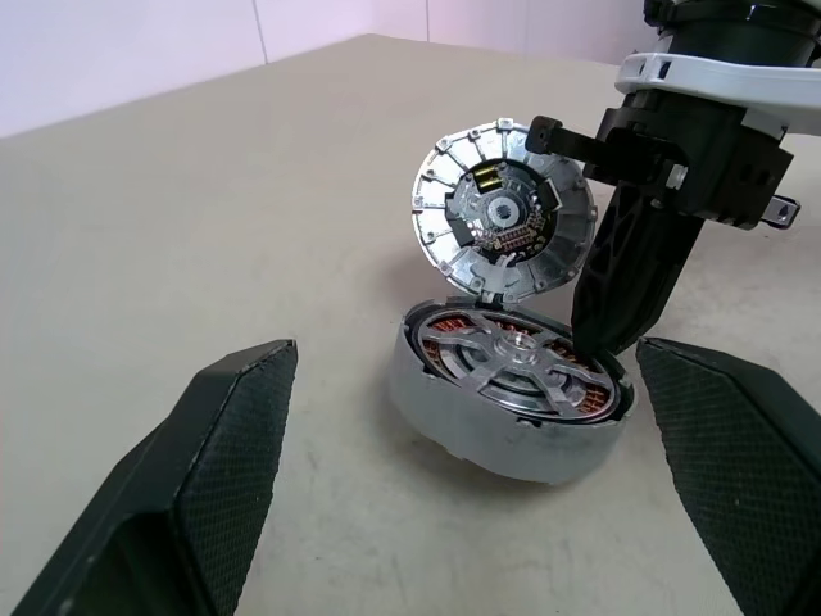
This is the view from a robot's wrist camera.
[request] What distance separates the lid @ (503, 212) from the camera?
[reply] That's 219 millimeters.
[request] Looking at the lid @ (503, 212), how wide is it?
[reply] About 74 millimeters.
